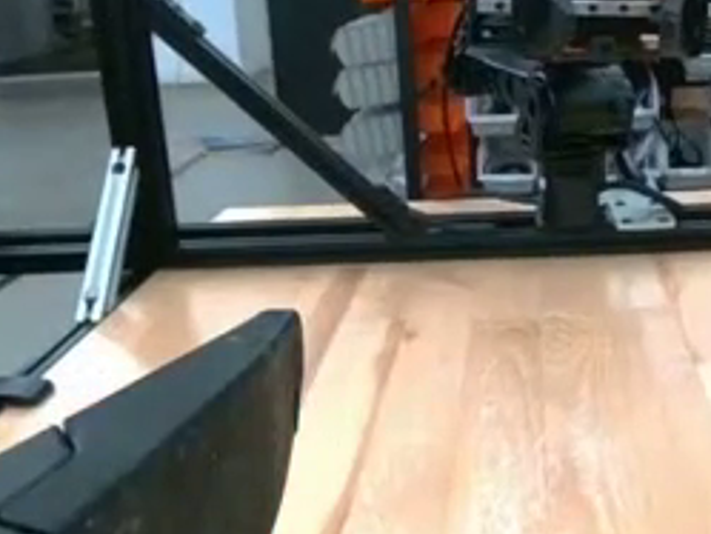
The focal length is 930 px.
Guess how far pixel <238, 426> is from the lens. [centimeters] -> Depth: 8.9 cm.
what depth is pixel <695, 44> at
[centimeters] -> About 55.8 cm.
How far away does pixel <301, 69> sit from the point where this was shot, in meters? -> I'd estimate 4.616 m.
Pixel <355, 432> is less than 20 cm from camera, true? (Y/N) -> N
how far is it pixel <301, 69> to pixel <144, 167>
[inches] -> About 154.9 in apart.
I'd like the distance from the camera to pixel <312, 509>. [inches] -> 17.8 in.
